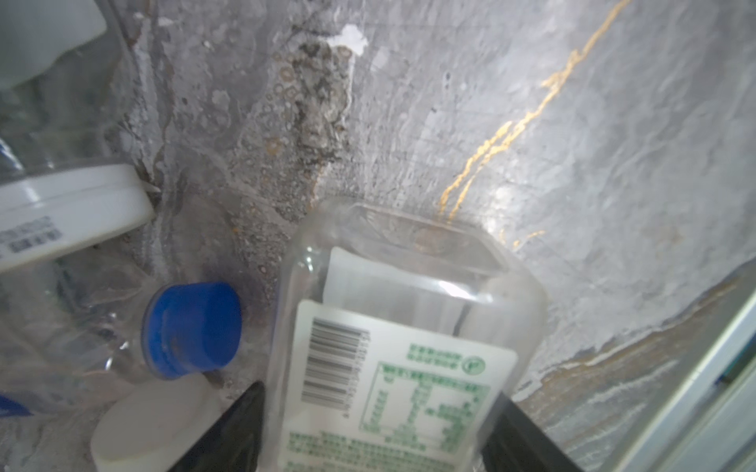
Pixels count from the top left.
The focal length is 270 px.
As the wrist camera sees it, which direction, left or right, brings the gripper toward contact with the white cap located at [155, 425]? left
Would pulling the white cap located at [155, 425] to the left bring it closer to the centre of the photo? no
